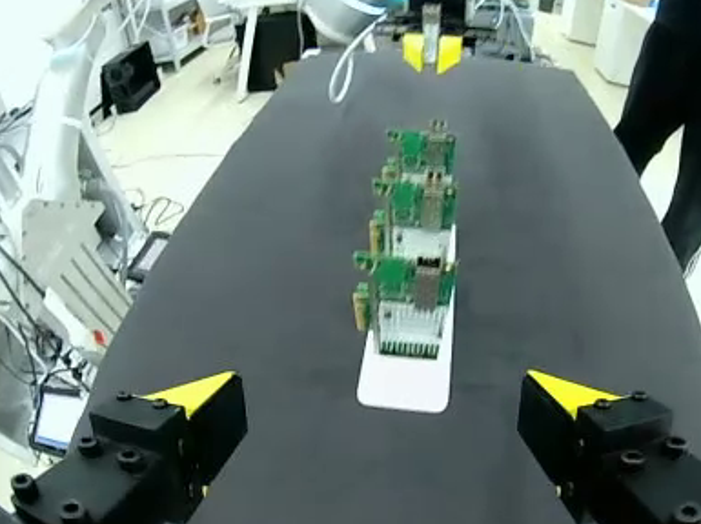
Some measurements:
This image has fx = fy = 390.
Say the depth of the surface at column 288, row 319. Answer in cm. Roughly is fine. 39
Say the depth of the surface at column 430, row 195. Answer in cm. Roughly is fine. 27
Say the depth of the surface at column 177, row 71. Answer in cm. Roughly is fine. 323
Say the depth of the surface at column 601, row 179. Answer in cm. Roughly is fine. 47
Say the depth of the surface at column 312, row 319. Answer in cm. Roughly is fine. 39
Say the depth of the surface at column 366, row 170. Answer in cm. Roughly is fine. 54
